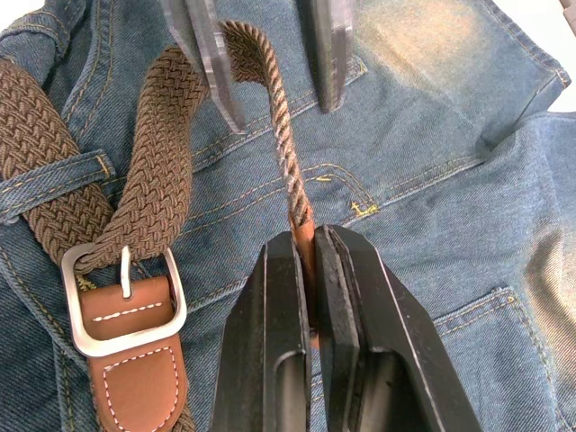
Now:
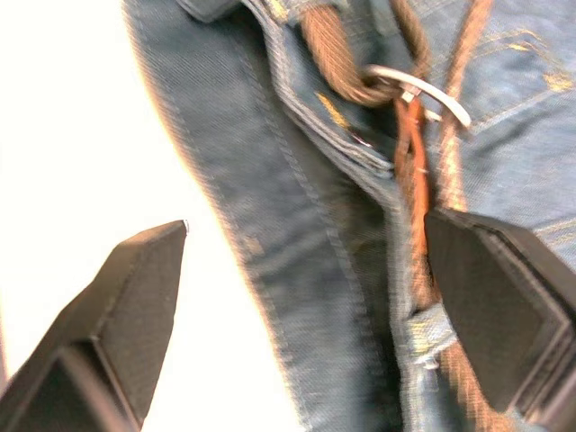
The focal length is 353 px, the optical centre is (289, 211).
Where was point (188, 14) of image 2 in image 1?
out of view
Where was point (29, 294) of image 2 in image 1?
out of view
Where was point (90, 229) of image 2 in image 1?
out of view
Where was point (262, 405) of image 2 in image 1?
out of view
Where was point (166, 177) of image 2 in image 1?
out of view
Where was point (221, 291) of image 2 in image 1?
out of view
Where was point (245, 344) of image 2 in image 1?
out of view
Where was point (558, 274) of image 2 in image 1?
on the gripper
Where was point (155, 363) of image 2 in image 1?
on the gripper
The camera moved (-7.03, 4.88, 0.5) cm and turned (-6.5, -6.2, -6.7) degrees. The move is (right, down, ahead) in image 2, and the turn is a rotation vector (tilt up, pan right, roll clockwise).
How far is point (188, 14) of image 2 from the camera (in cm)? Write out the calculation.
Same point in image 1: out of view, so can't triangulate
Depth ≈ 15.7 cm
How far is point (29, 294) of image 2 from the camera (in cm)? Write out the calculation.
Same point in image 1: out of view, so can't triangulate
Depth ≈ 12.4 cm
